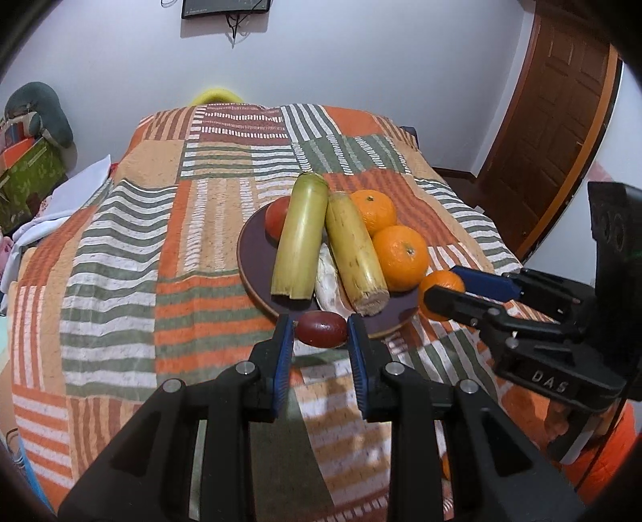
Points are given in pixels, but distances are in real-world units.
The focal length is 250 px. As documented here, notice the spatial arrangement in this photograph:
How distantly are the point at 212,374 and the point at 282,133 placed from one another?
1.498 feet

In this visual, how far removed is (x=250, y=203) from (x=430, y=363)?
284 mm

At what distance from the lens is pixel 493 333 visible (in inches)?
3.80

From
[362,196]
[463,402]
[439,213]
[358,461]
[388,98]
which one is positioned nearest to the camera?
[463,402]

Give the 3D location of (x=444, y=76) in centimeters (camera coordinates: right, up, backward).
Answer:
(80.8, 120.4, -113.9)

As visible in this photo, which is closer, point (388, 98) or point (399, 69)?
point (399, 69)

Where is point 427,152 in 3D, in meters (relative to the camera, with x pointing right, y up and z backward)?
(0.808, 0.814, -1.637)

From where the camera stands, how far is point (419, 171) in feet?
1.537

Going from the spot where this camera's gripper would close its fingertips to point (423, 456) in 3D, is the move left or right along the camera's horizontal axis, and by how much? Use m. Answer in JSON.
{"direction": "right", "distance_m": 0.025}

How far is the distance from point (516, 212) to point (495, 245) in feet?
5.768

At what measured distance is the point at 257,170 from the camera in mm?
371

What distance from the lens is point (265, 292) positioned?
7.71 inches

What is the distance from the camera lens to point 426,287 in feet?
0.513

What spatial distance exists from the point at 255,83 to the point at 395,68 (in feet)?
2.622

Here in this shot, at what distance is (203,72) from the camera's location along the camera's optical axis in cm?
82.6

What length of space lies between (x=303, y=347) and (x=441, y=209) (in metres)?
0.321

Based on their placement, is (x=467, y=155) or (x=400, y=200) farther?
(x=467, y=155)

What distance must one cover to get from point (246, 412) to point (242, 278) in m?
0.165

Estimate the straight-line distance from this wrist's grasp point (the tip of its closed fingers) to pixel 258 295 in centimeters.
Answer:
7.7

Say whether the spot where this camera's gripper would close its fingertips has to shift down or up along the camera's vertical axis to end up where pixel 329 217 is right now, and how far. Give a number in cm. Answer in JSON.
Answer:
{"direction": "up", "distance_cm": 7.2}

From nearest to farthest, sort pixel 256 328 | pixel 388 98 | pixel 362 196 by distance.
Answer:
pixel 256 328 < pixel 362 196 < pixel 388 98

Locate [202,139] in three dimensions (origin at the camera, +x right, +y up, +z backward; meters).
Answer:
(-0.215, 0.214, -0.368)

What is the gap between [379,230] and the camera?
9.78 inches

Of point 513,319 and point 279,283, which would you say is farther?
point 279,283

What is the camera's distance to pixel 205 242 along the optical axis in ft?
0.782

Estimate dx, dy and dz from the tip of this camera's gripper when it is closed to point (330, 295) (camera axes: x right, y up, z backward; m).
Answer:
(0.007, 0.005, -0.066)

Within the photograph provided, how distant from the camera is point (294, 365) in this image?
0.177 metres
